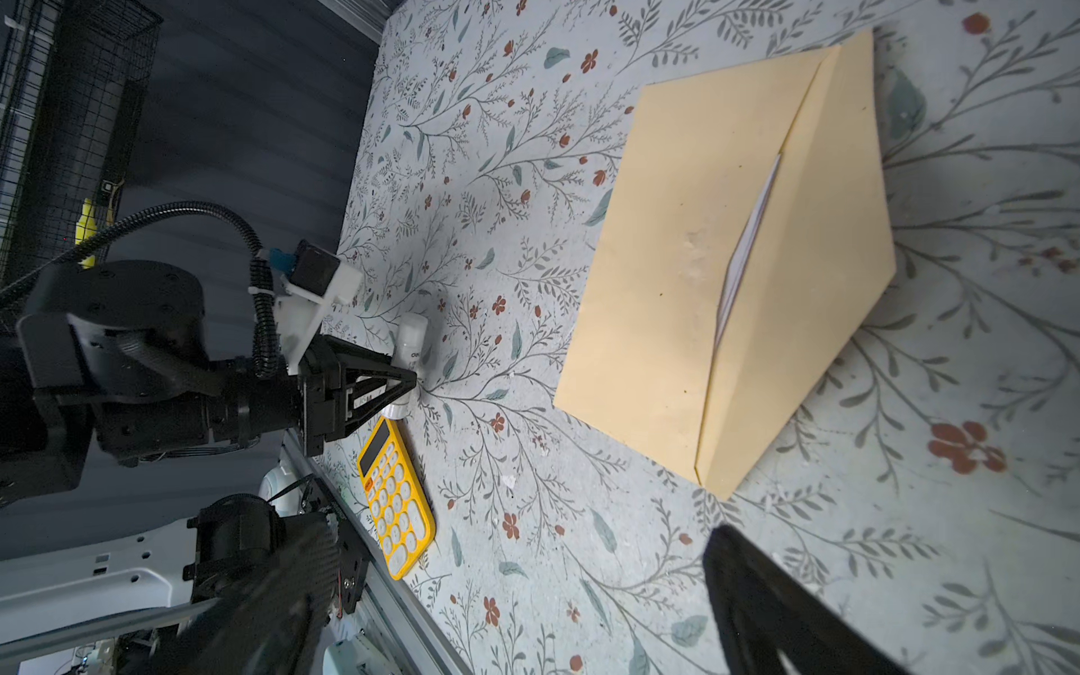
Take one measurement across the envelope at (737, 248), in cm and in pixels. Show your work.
Actual span ≈ 15.8 cm
Edge pixels: (607, 212), (883, 289)
Apparent span = √((883 - 607)² + (289 - 212)²) = 287 px
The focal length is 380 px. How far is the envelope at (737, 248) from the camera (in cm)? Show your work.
Depth = focal length × actual span / apparent span = 380 × 15.8 / 287 = 20.9 cm
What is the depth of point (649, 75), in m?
0.26
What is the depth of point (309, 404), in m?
0.28
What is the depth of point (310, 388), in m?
0.28
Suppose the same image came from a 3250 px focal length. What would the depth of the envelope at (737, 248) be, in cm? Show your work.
Depth = focal length × actual span / apparent span = 3250 × 15.8 / 287 = 178.9 cm
